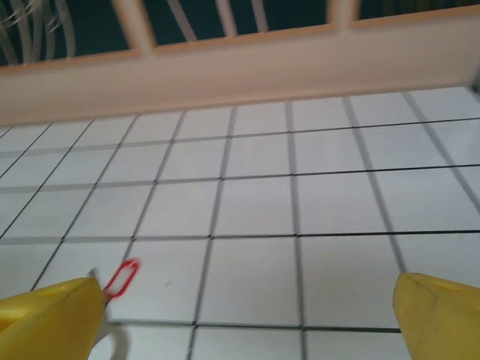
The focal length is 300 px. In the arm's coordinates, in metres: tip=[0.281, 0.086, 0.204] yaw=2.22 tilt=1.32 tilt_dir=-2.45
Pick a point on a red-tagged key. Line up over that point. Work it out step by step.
Red-tagged key: pixel (118, 283)
Going straight down, the gripper lands: below the image
Gap right in the image ≈ -0.166 m
Gap up in the image ≈ 0.124 m
Image right, in the arm's axes = (cos(yaw), sin(yaw)) = (cos(2.22), sin(2.22)) = (-0.605, 0.797)
Image up, in the arm's axes = (-sin(yaw), cos(yaw)) = (-0.797, -0.605)
Move = gap right × image right + gap up × image up = -0.166 × (-0.605, 0.797) + 0.124 × (-0.797, -0.605) = (0.002, -0.207) m
New position = tip + move = (0.281, 0.086) + (0.002, -0.207) = (0.283, -0.121) m
Length of the move = √(0.002² + (-0.207)²) = 0.207 m
Lined up already (within 0.02 m)? 0.207 ≥ 0.02, so no
